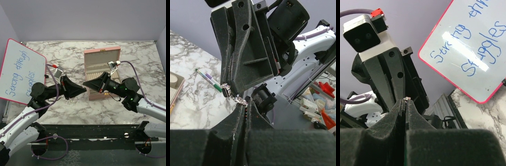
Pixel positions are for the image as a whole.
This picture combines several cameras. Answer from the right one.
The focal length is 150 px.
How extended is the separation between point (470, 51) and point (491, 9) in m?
0.137

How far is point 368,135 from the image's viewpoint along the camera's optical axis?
3.7cm

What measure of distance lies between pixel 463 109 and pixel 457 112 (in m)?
0.032

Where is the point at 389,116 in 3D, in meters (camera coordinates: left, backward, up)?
(0.022, -0.098, -0.022)

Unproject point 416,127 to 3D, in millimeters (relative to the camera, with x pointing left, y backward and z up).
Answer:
(4, -80, -24)

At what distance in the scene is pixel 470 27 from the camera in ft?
1.647

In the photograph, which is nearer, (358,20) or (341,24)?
(358,20)

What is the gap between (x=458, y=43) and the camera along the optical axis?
51.6 cm

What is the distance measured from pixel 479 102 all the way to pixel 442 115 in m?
0.243

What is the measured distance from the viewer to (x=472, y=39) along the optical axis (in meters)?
0.498

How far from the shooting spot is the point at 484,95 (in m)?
0.479

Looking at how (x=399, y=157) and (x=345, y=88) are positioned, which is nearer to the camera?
(x=399, y=157)

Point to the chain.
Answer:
(406, 99)

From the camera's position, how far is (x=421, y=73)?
0.732m

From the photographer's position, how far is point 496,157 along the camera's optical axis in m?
0.031

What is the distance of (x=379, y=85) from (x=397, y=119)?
11.1 cm

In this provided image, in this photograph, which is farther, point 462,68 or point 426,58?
point 426,58

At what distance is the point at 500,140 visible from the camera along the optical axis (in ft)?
1.317
